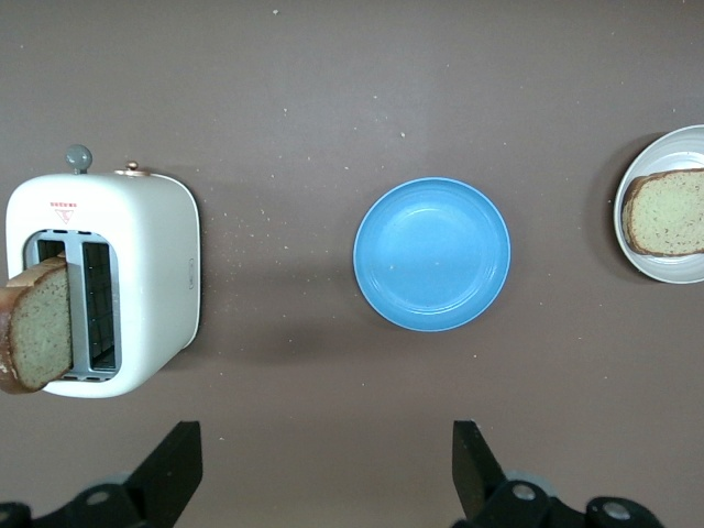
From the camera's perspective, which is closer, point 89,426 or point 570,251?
point 570,251

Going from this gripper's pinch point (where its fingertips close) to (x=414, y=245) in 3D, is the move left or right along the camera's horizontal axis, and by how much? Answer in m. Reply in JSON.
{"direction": "right", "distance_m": 0.086}

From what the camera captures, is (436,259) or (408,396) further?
(408,396)

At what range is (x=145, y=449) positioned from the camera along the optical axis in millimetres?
613

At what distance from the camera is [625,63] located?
1.710 ft

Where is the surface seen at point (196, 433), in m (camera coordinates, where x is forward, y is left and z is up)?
(0.149, 0.056, -0.058)

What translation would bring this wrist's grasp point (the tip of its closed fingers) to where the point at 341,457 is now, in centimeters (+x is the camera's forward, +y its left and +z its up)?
(45.5, 1.0, -21.3)

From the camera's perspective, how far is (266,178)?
541 mm

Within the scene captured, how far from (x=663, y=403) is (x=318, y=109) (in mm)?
635

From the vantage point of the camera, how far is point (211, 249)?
557 millimetres

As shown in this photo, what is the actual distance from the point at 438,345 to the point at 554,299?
0.559ft

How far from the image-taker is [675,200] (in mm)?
542

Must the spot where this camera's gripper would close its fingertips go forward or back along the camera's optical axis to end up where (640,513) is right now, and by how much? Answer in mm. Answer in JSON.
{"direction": "back", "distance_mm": 71}

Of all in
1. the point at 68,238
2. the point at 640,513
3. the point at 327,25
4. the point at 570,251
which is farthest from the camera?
the point at 570,251

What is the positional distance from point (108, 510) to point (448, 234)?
0.50 m

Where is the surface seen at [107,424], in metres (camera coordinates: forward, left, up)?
(0.604, 0.355, -0.222)

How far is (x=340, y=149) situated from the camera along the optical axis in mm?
536

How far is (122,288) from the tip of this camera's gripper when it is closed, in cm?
31.8

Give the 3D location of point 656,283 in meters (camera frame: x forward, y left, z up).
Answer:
(0.576, -0.410, -0.020)

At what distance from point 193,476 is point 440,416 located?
0.52 m

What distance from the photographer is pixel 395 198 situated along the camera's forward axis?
53.4 centimetres

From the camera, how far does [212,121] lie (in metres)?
0.53

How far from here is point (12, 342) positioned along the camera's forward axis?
1.112 ft

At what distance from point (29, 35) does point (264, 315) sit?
0.44m

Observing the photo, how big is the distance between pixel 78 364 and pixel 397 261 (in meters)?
0.37

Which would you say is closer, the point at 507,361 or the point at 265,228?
the point at 265,228

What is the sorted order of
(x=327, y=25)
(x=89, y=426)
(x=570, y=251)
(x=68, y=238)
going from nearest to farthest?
(x=68, y=238) → (x=327, y=25) → (x=570, y=251) → (x=89, y=426)
